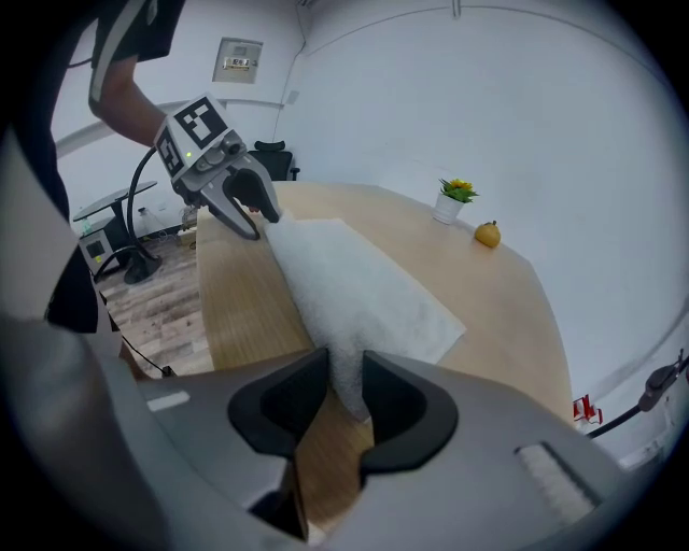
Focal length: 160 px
What's the camera's distance to the surface at [332, 265]? Use a full sentence.

From the lens, the surface at [332, 265] is about 20.2 cm away.

In this picture, how far from the camera is the towel at [354, 292]? Use a full sentence.

The z-distance from the camera to the towel at [354, 292] is 16.1 cm.

How far is the surface at [455, 227] away from the surface at [231, 320]? Use a full sentence.

Between the surface at [455, 227] and the surface at [231, 320], the distance is 72.7 cm.

Depth to the surface at [286, 348], please. Use a full sentence.

The surface at [286, 348] appears at a camera distance of 11.5 cm.

Roughly how far is the towel at [354, 292] from the surface at [306, 340] in the actual scene? Use a full sentence.

Measured in 3D, the distance from the towel at [354, 292] to the surface at [306, 340] is 6.5 cm.

Which is further into the scene, the surface at [306, 340] or the surface at [455, 227]? Use a full sentence.

Between the surface at [306, 340] and the surface at [455, 227], the greater distance from the camera belongs to the surface at [455, 227].

Would the surface at [231, 320] be more than 7 cm from the camera in this shot?

yep

